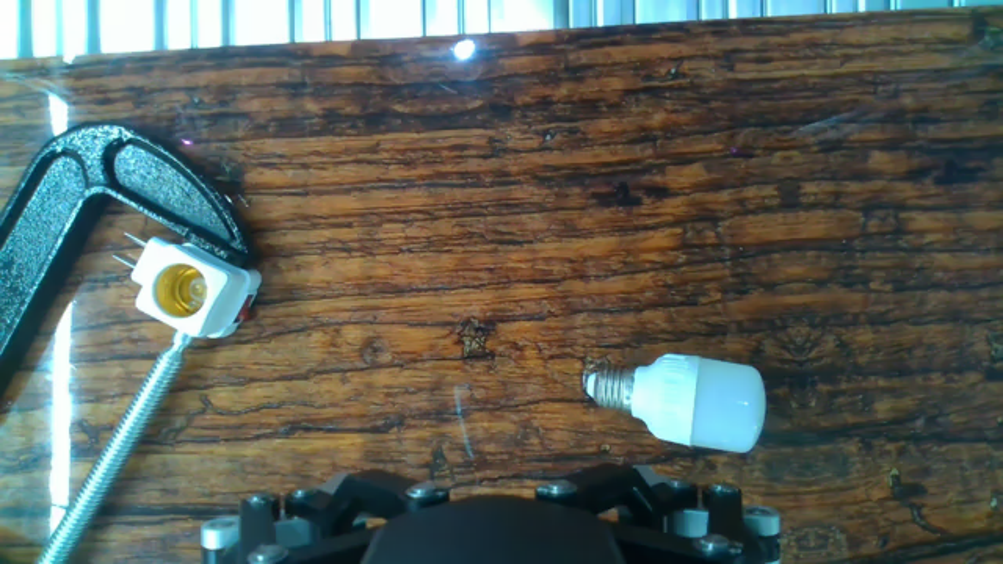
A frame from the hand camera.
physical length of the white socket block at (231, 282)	0.06 m
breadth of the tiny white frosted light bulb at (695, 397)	0.05 m
